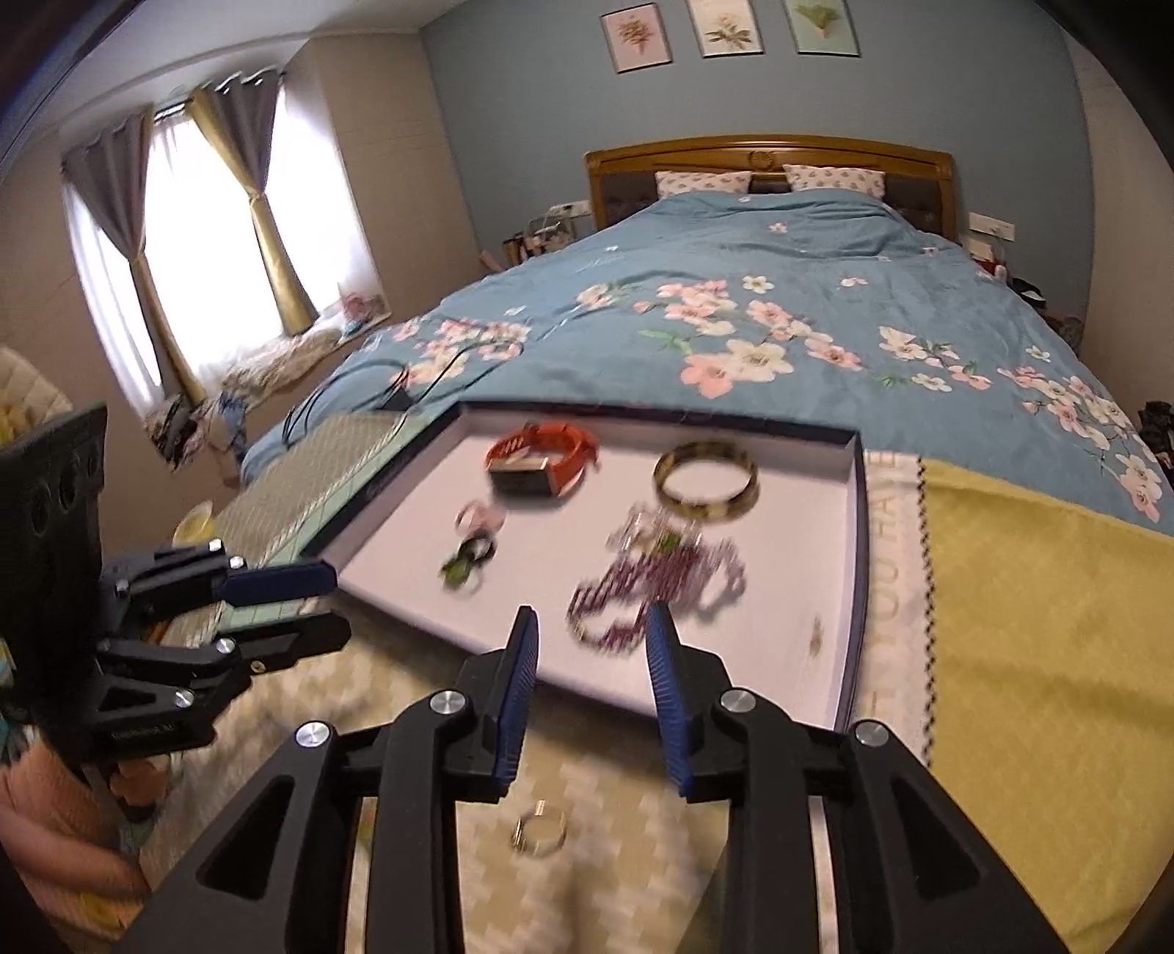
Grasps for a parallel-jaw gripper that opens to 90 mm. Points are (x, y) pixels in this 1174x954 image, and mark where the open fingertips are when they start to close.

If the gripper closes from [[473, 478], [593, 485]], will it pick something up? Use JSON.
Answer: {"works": true}

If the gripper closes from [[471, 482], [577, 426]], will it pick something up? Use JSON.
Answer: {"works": false, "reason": "slips"}

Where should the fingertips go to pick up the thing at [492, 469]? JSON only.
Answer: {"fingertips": [[485, 503], [601, 443]]}

